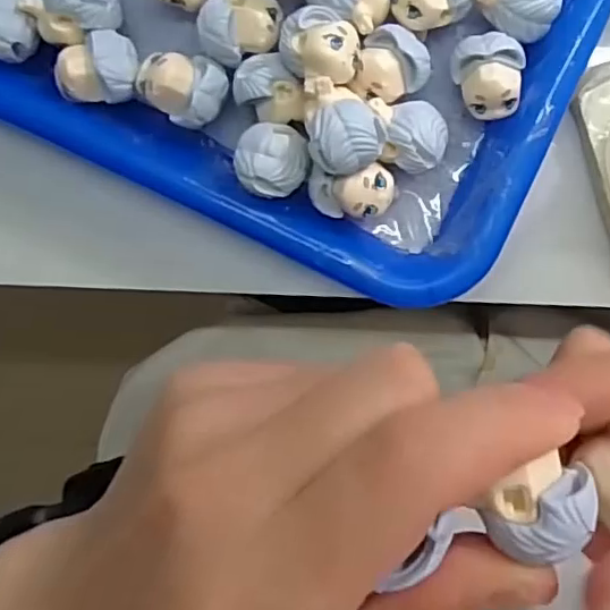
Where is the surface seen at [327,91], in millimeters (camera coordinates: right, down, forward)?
(7, -66, 201)

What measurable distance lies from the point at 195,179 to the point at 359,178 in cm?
5.6

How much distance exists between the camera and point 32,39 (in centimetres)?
23.7

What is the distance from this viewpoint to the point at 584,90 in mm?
214

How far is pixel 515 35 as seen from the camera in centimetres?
20.2

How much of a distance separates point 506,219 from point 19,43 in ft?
0.570

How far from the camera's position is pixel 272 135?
0.698ft

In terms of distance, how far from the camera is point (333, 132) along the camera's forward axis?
0.197 m

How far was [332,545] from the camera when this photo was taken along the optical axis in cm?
11.8

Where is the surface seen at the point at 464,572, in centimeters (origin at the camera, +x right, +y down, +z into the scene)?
(3.2, 5.0, 13.6)

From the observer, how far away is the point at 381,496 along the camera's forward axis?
11.7cm

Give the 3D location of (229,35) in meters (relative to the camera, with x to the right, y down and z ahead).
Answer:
(-0.024, -0.088, 0.214)

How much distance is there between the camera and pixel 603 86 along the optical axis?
21.3 centimetres

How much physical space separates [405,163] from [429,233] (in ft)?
0.096

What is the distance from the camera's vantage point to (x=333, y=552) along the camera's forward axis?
118mm
